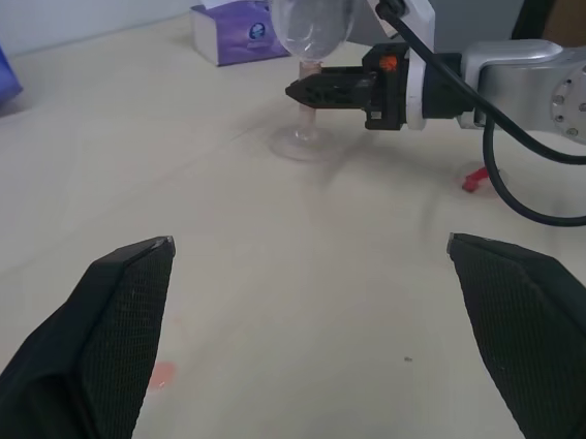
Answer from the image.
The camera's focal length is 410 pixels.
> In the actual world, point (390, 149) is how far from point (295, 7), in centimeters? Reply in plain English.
They're about 16.3 cm apart.
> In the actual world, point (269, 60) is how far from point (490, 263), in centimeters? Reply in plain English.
They're about 56.7 cm apart.
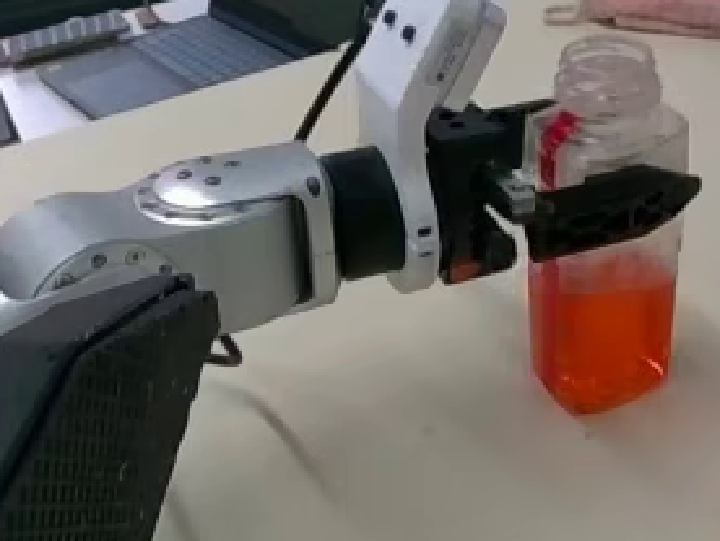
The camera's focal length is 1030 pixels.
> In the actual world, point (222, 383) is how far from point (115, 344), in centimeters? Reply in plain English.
They're about 40.8 cm apart.
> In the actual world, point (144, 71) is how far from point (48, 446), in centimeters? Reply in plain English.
They're about 105.0 cm apart.
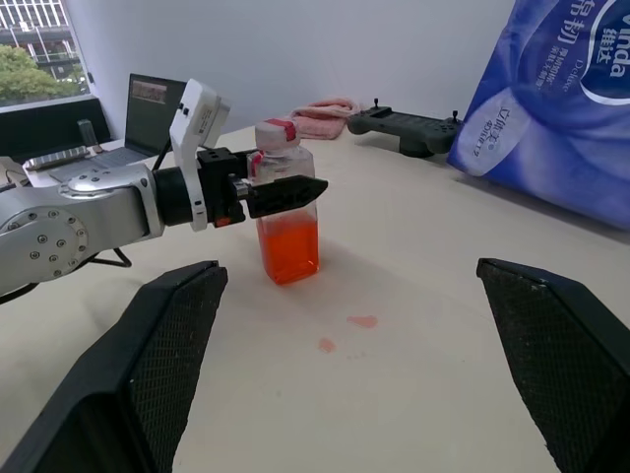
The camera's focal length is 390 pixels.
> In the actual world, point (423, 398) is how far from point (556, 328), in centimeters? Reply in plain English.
They're about 23.5 cm apart.
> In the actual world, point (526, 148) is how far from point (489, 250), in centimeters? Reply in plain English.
They're about 15.2 cm apart.
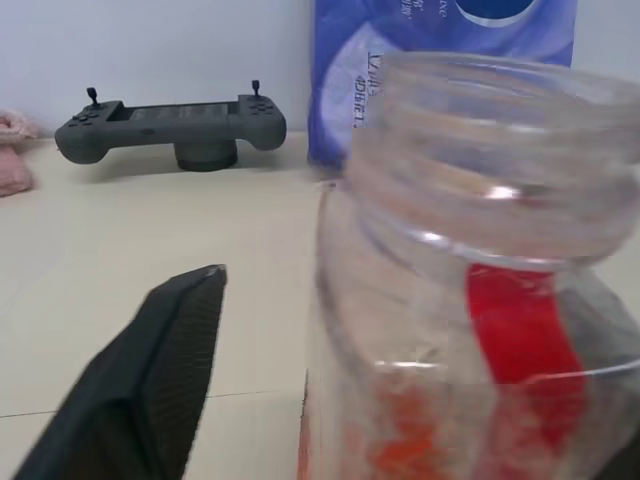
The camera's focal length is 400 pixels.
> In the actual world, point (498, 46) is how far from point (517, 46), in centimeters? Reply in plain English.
They're about 1.8 cm apart.
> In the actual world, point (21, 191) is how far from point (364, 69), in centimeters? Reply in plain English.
They're about 33.9 cm apart.
